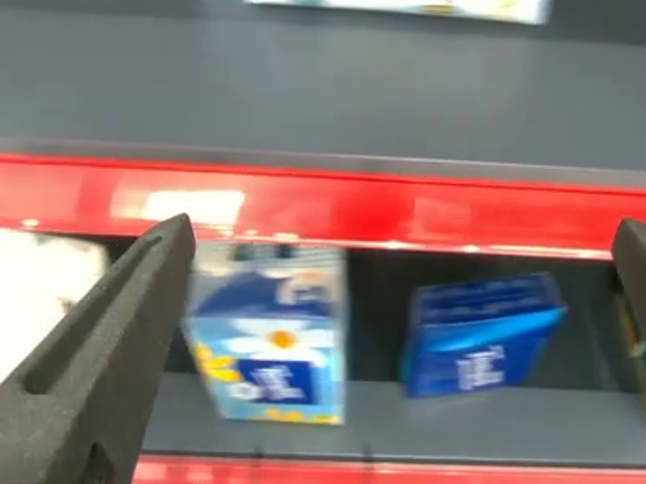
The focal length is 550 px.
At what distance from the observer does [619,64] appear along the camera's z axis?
35.2cm

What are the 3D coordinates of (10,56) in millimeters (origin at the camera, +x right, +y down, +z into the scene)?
(-195, -116, 364)

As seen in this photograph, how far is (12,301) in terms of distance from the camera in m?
0.567

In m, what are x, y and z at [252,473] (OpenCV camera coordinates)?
(-0.077, 0.255, 0.613)

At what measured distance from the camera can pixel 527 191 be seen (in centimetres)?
27.5

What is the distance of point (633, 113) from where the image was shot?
31.6 centimetres

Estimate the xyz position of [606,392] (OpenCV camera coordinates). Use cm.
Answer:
(34.1, 18.1, 64.3)

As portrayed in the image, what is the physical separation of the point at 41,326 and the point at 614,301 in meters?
0.683

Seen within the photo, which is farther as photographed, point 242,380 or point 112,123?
point 242,380

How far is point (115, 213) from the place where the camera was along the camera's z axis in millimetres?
295

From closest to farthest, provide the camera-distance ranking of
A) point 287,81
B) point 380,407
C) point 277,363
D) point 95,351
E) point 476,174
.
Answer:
1. point 95,351
2. point 476,174
3. point 287,81
4. point 277,363
5. point 380,407

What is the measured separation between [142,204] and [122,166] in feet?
0.072

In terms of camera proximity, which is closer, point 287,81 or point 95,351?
point 95,351

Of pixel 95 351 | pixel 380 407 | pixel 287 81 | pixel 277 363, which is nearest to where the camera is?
pixel 95 351

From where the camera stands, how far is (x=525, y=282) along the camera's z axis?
22.10 inches

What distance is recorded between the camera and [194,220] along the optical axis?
29.0 centimetres

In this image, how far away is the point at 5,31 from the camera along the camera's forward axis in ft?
1.270

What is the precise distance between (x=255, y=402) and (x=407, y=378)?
17.1 cm

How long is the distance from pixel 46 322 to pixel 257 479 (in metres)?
0.276

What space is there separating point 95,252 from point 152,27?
0.927 ft

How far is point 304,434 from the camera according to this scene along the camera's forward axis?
2.039 feet

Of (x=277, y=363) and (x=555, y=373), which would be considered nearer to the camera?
(x=277, y=363)

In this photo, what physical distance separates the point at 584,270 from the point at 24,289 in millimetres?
687
